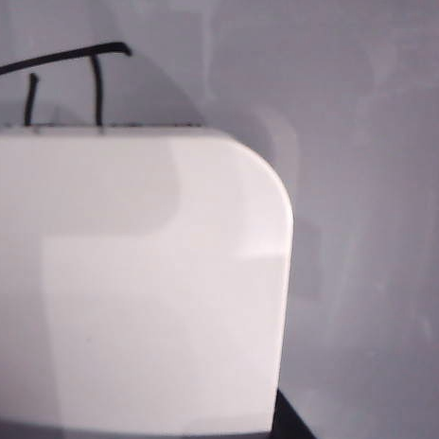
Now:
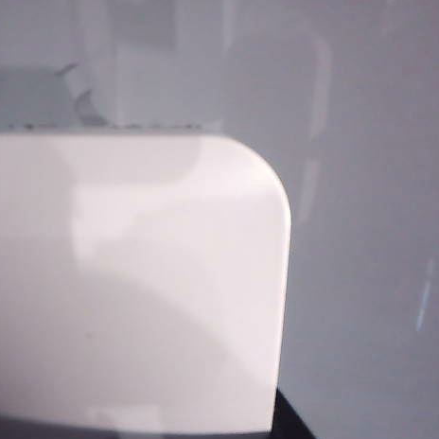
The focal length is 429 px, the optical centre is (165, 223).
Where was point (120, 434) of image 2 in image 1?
moved
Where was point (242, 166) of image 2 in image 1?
moved
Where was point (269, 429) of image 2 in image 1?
on the gripper
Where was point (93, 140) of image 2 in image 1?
moved
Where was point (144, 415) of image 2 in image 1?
moved
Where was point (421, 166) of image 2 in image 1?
out of view
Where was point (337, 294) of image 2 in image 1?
out of view
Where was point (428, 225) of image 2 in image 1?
out of view
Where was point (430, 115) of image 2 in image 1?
out of view
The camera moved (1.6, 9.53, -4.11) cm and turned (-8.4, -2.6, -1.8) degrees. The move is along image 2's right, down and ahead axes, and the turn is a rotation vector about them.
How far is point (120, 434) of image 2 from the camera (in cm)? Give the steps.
Same point in image 1: it moved, so can't triangulate
Depth ≈ 8.3 cm
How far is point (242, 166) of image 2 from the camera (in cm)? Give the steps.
Same point in image 1: it moved, so can't triangulate
Depth ≈ 7.1 cm
